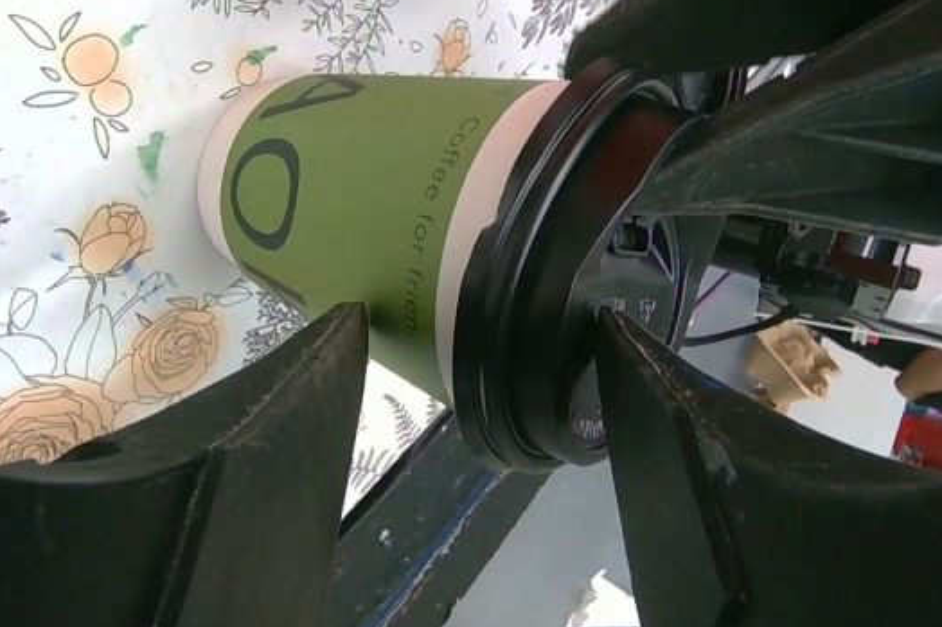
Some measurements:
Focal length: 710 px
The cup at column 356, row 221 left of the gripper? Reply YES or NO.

YES

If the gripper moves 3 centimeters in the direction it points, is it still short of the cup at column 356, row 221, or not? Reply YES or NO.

NO

